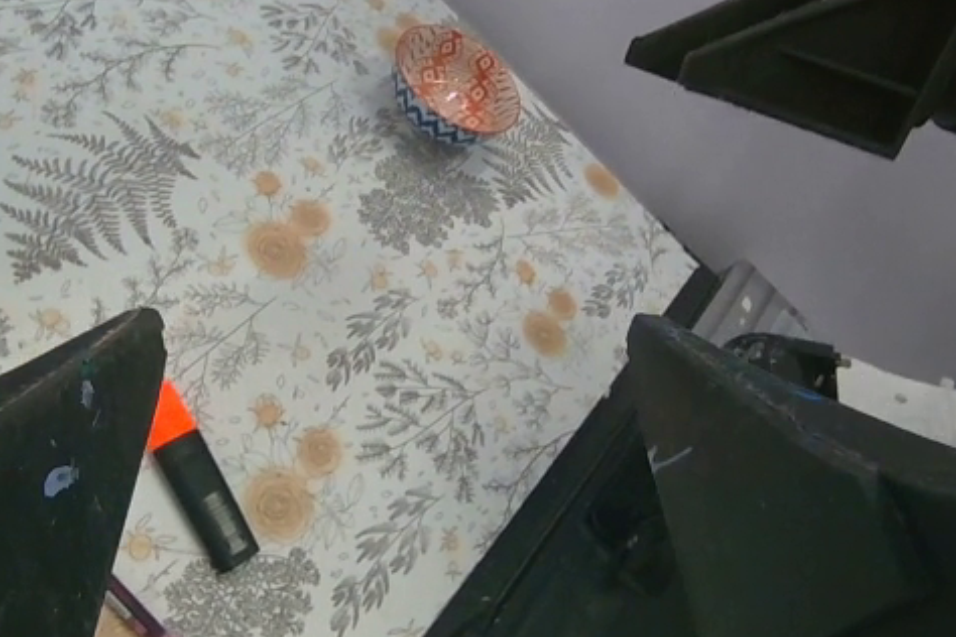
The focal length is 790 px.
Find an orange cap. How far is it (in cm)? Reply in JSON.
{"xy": [172, 420], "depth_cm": 42.3}
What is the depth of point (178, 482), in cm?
41.0
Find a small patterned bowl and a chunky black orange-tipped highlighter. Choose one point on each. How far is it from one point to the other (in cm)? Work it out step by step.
Small patterned bowl: at (454, 87), depth ≈ 69.5 cm
Chunky black orange-tipped highlighter: at (190, 470), depth ≈ 41.2 cm
Offset across the image ≈ 29.7 cm
Depth offset = 69.5 - 41.2 = 28.3 cm
Total distance = sqrt(offset across the image^2 + depth offset^2) = sqrt(29.7^2 + 28.3^2) = 41.0 cm
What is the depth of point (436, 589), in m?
0.456
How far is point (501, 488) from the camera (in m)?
0.516
